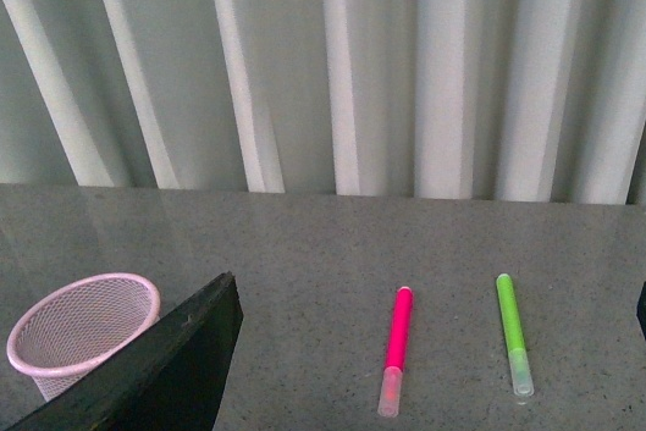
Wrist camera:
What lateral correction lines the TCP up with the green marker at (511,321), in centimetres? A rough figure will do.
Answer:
10 centimetres right
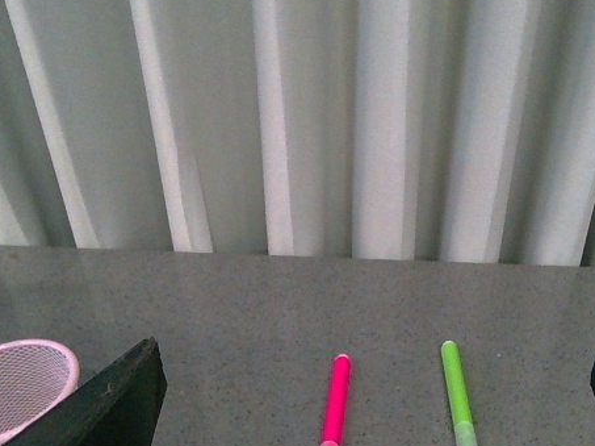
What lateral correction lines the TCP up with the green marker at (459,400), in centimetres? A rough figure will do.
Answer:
10 centimetres right
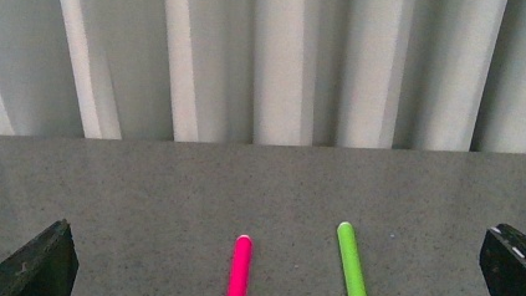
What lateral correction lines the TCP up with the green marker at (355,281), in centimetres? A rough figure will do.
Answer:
10 centimetres right
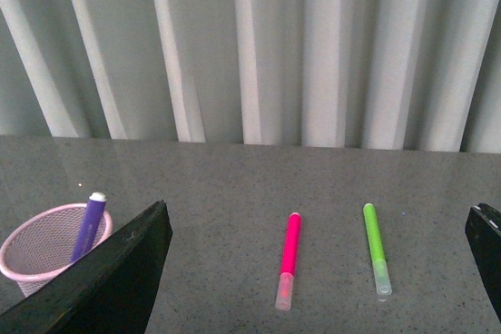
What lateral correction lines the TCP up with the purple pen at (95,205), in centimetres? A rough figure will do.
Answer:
17 centimetres left
